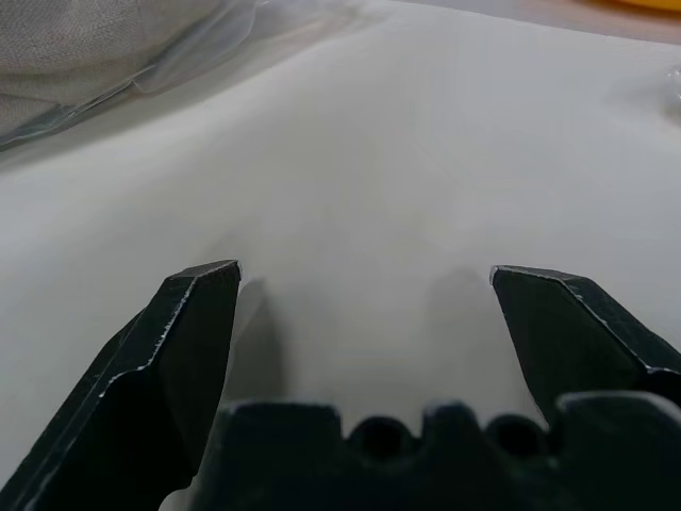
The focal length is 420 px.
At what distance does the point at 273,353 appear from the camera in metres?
0.098

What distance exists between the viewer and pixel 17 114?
0.161 metres

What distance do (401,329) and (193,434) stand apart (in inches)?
2.10

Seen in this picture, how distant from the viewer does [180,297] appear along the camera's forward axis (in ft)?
0.227

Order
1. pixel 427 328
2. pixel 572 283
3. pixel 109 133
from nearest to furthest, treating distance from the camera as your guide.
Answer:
pixel 572 283 → pixel 427 328 → pixel 109 133

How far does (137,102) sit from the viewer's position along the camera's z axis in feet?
0.578

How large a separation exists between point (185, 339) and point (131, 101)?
5.92 inches

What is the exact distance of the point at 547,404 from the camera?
77 millimetres

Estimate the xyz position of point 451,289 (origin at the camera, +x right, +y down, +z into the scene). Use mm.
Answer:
(29, 9, 107)

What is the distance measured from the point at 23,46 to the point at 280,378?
154 mm

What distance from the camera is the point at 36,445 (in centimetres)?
5.2

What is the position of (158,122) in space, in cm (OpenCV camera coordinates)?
(-7.3, -5.3, 16.8)

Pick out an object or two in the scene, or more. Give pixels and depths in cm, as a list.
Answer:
- cap [73,42]: 15.9 cm

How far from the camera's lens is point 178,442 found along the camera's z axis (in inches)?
2.45

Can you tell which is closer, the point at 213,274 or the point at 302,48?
the point at 213,274

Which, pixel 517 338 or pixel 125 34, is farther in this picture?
pixel 125 34

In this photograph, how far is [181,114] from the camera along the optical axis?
0.560 feet

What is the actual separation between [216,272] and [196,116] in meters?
0.111
